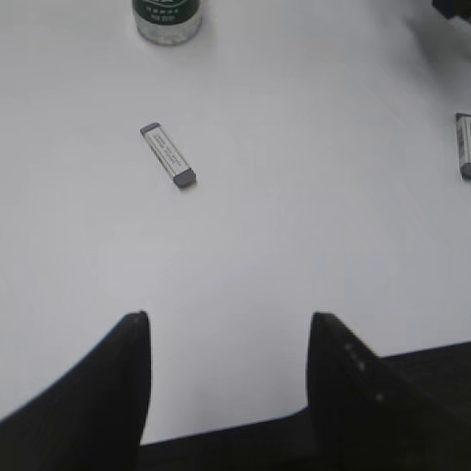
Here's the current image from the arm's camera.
The side of the image the bottle must move toward to reach the grey-ended white eraser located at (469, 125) is the right.
Vertical direction in the photo, the bottle to the grey-ended white eraser: down.
